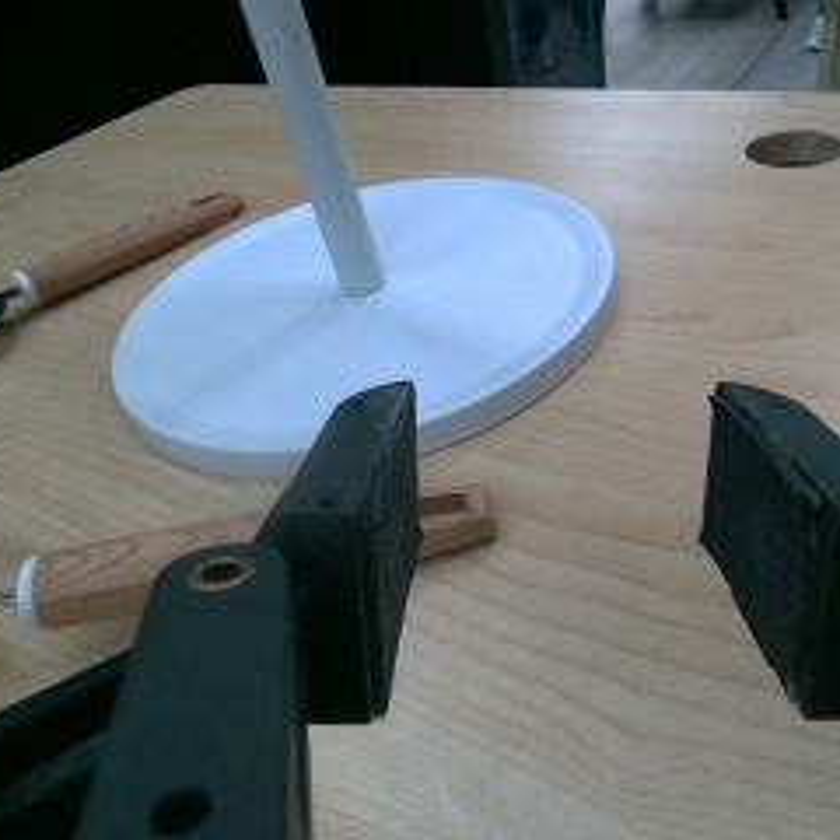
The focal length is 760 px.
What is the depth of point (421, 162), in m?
0.452
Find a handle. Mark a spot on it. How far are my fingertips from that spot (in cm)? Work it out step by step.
Where the fingertips would meet: at (579, 463), depth ≈ 11.2 cm
Handle: at (120, 250), depth ≈ 38.5 cm
Forward = object depth - fingertip depth = 38.5 - 11.2 = 27.3 cm
Right of the fingertips ≈ -21.2 cm
Down from the fingertips ≈ -9.3 cm
Distance = √(forward² + right² + down²) = √(27.3² + (-21.2)² + (-9.3)²) = 35.8 cm
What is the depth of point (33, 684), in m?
0.200
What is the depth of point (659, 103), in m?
0.474
